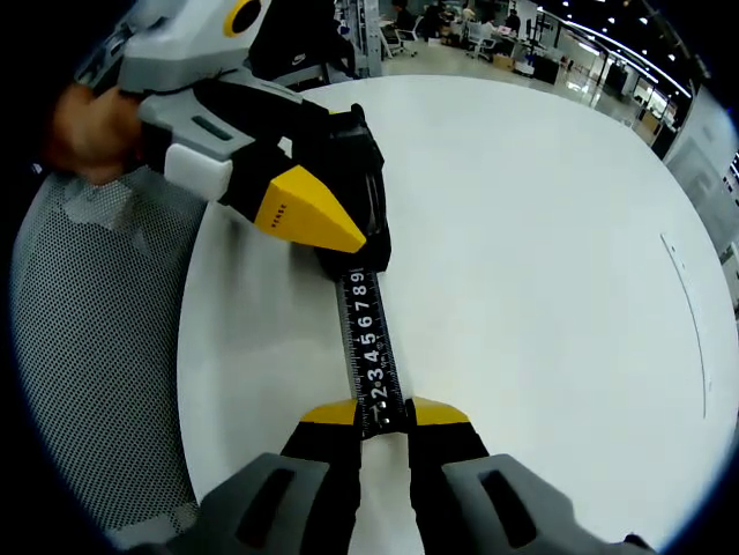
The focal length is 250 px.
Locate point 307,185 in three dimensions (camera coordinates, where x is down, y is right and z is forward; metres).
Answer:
(-0.043, -0.031, 0.097)

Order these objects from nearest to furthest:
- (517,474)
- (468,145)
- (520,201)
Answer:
(517,474)
(520,201)
(468,145)

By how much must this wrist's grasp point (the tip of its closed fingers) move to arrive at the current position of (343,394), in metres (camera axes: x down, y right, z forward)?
(0.001, -0.024, 0.004)

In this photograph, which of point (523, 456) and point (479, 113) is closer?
point (523, 456)

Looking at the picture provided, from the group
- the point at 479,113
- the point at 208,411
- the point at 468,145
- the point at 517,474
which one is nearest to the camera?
the point at 517,474

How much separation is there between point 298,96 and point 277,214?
0.115 metres

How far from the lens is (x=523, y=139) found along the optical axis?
235 millimetres

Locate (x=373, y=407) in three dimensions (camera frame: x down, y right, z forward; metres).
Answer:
(0.060, -0.003, 0.109)

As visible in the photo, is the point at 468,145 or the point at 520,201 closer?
the point at 520,201

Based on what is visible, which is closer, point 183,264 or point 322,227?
point 322,227

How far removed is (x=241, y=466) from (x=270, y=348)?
0.286 feet

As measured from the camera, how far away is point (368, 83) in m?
0.327

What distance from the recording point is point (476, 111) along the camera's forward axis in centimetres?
26.6

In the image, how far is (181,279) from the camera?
0.182 m

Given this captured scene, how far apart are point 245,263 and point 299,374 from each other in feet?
0.324

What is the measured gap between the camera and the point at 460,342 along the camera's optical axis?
139 millimetres

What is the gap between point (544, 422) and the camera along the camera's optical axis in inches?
4.35

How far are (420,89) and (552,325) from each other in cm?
39.2

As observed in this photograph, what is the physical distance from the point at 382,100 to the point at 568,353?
378 millimetres

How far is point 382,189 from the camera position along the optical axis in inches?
4.59

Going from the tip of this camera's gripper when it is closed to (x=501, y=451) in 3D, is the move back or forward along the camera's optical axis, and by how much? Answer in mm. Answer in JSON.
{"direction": "back", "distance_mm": 18}

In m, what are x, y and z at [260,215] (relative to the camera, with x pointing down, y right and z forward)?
(-0.031, -0.052, 0.096)

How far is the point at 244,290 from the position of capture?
163mm

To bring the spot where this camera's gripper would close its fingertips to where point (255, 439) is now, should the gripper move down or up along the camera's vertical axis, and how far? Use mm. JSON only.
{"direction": "down", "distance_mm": 35}

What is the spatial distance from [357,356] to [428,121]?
0.914ft

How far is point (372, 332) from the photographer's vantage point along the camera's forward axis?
0.416 ft

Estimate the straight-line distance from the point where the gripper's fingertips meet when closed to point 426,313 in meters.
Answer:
0.056
